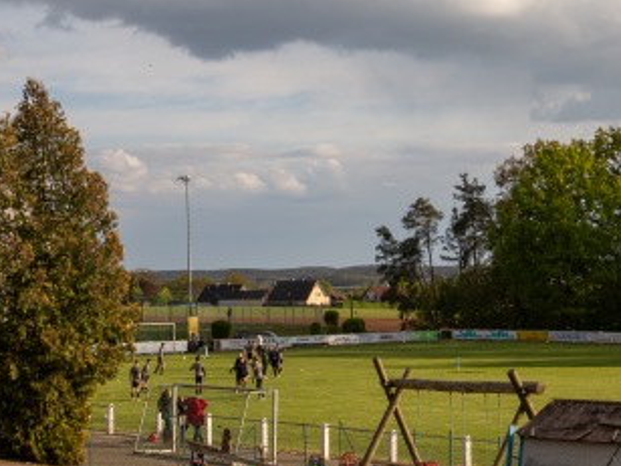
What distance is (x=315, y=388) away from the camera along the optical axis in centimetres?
5914

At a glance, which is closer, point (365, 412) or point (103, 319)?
point (103, 319)

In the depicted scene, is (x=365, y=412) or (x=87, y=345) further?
(x=365, y=412)

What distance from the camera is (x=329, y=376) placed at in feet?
219

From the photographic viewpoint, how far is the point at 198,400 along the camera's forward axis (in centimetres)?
3704

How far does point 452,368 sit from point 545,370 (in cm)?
477

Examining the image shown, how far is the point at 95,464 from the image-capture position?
33.0 m

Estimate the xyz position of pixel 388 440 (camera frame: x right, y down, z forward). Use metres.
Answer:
(2.21, 5.94, 39.27)

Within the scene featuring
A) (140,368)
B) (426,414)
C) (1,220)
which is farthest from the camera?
(140,368)

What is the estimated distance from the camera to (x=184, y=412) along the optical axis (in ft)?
119

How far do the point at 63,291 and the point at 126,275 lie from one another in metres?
1.79

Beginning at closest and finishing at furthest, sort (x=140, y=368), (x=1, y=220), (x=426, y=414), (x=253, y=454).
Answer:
1. (x=1, y=220)
2. (x=253, y=454)
3. (x=426, y=414)
4. (x=140, y=368)

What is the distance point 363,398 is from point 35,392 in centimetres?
2511

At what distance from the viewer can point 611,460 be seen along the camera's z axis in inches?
1000

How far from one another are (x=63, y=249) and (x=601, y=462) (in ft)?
41.1

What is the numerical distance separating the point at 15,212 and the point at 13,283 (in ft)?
5.49

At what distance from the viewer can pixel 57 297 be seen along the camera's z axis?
30215 millimetres

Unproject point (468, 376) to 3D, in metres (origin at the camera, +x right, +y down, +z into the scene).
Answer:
(7.34, 6.66, 64.02)

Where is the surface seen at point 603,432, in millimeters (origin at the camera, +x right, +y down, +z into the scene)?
(5495, 3745, 26009)

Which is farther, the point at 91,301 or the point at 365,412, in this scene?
the point at 365,412

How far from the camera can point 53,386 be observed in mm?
30110

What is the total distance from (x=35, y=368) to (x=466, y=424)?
17409 millimetres
